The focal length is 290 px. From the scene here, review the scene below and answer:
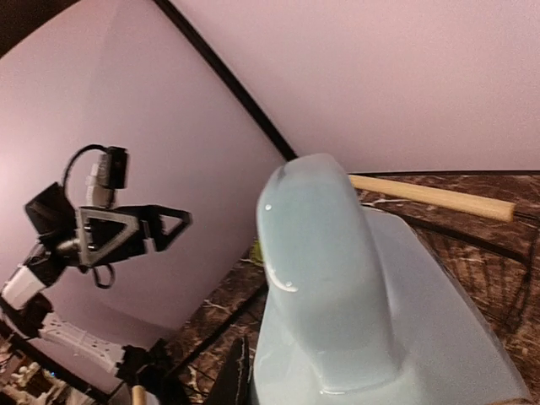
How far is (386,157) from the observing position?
67.2 cm

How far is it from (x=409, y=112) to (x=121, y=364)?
808 mm

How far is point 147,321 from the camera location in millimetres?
757

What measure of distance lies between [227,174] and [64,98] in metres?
0.534

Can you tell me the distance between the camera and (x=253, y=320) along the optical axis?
0.607 metres

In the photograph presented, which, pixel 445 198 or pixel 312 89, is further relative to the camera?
pixel 312 89

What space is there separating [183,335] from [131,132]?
577 millimetres

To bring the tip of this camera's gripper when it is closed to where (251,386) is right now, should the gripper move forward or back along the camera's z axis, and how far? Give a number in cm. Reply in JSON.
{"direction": "back", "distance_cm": 2.5}

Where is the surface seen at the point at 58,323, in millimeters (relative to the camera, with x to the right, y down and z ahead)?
(-443, 262, 485)

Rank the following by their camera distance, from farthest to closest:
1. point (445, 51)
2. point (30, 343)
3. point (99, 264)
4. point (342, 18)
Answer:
point (30, 343) → point (342, 18) → point (445, 51) → point (99, 264)

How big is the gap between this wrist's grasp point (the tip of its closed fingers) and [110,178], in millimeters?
314

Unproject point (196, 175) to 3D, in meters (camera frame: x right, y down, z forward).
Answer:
(-0.193, -0.080, 0.826)

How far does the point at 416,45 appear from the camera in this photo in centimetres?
40.8

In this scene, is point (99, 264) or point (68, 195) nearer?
point (99, 264)

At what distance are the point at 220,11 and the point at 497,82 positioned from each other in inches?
26.31

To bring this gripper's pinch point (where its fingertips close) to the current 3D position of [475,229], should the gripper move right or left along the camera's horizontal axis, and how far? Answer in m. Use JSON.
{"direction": "right", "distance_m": 0.360}

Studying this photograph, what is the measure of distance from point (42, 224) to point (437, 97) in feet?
2.252

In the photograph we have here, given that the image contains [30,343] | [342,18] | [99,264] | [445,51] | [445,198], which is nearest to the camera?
[445,198]

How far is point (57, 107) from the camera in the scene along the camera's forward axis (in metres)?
0.612

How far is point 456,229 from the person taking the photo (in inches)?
16.89

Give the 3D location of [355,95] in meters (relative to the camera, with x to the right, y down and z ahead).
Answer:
(0.211, -0.242, 0.600)

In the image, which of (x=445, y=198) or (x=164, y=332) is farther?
(x=164, y=332)

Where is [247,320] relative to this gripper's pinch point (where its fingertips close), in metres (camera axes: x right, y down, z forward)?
(-0.034, 0.213, 0.526)

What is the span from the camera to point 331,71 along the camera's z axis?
0.592 m

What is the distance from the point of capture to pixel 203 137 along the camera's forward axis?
2.736ft

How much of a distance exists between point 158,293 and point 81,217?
1.883 feet

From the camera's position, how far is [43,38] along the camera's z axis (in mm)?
560
